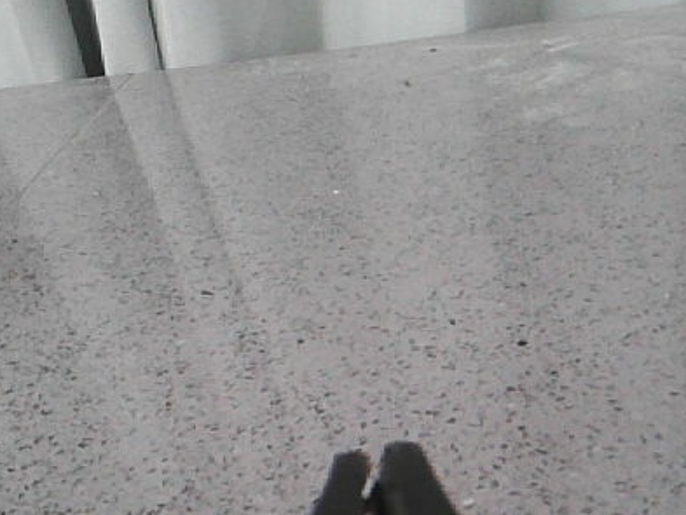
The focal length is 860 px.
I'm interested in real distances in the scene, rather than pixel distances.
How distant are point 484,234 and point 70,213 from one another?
209 mm

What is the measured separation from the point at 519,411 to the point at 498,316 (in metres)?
0.05

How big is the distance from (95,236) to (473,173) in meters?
0.18

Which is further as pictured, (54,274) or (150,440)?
(54,274)

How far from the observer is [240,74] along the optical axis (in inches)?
24.50

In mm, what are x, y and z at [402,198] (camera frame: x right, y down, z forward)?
(27, -27, 390)

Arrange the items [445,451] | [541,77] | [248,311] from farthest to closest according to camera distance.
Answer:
[541,77] > [248,311] > [445,451]

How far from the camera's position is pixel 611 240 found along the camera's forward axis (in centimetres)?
32.6

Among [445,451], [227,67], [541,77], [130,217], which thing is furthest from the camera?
[227,67]

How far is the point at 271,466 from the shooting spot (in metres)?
0.24

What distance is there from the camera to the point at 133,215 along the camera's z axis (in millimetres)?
416

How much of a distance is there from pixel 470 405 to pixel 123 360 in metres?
0.12

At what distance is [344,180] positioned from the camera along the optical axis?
16.50 inches

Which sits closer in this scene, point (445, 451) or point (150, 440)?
point (445, 451)

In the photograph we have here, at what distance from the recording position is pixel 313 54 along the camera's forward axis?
0.64 meters

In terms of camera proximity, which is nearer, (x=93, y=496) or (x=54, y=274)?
(x=93, y=496)

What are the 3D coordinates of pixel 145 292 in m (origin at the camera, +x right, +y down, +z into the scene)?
(-0.078, 0.014, 0.342)

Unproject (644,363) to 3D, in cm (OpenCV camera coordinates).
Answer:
(9.1, 3.2, 25.5)

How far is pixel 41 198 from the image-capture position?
0.45 meters

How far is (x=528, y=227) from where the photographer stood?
1.133 ft

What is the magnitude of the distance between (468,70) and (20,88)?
0.34 m

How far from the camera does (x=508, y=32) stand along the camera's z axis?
0.62 metres

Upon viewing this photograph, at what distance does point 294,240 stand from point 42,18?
15.10 inches
